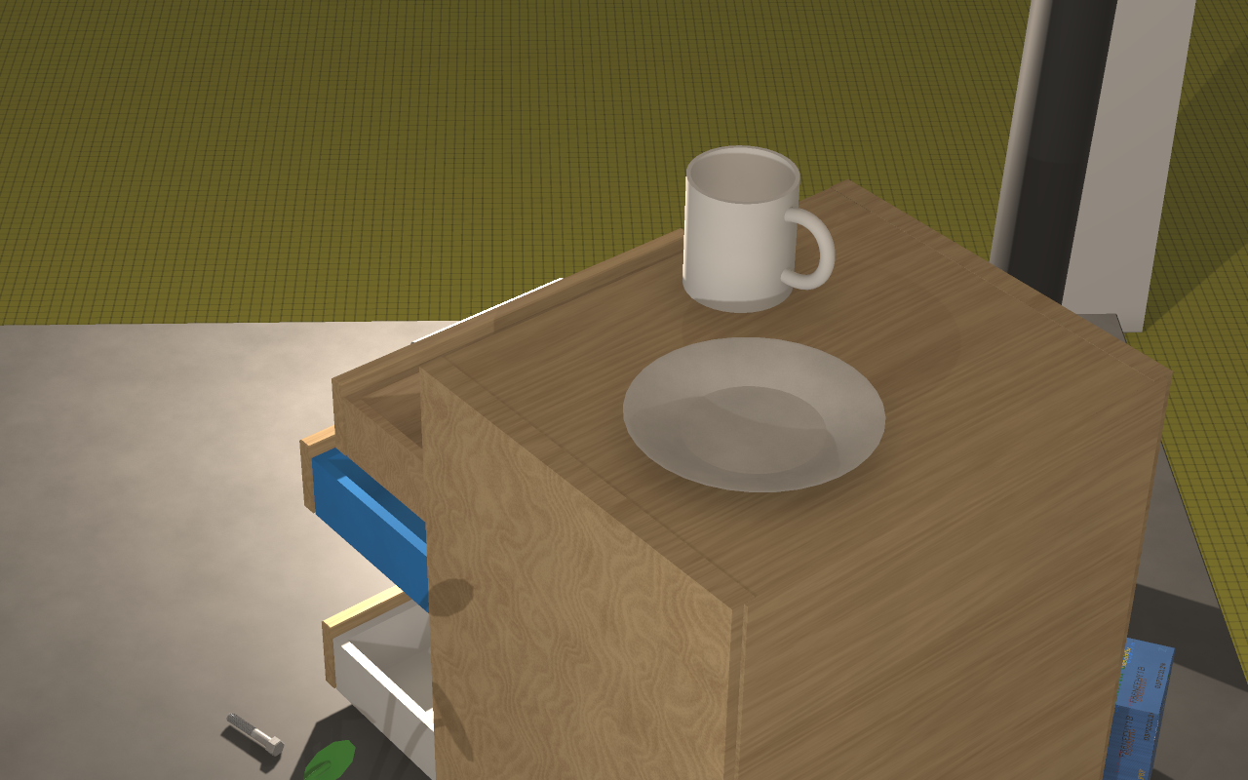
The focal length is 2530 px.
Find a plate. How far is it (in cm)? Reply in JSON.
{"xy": [754, 414], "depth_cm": 158.1}
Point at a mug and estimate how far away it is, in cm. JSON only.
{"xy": [749, 234], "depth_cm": 164.5}
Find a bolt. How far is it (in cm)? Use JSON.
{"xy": [256, 734], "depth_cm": 196.5}
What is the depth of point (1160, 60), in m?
3.418
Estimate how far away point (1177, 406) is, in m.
3.538
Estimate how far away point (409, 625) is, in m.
2.004
